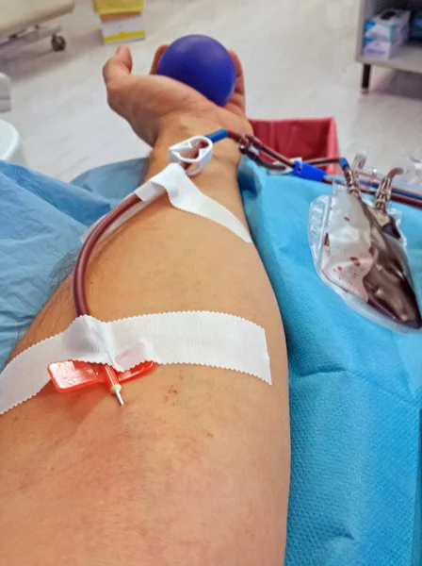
camera to the blue plastic clip at <308, 172> longer than camera to the red tray? Write 1 for yes and 0 for no.
0
Depth of the spot at pixel <291, 324> from the viewer? A rough figure will do.
Around 49 cm
What's the straight distance from the blue rubber squeeze ball at <201, 67> over to the blue plastic clip at <308, 172>? A rough figure will do.
Around 13 cm
camera to the blue rubber squeeze ball distance pls
A rough figure will do.
Around 65 cm
Which object has the greater depth, the spot at pixel <251, 153> or the spot at pixel <263, 406>?
The spot at pixel <251, 153>
Depth of the spot at pixel <47, 255> from the viewer? A rough figure will do.
Around 53 cm
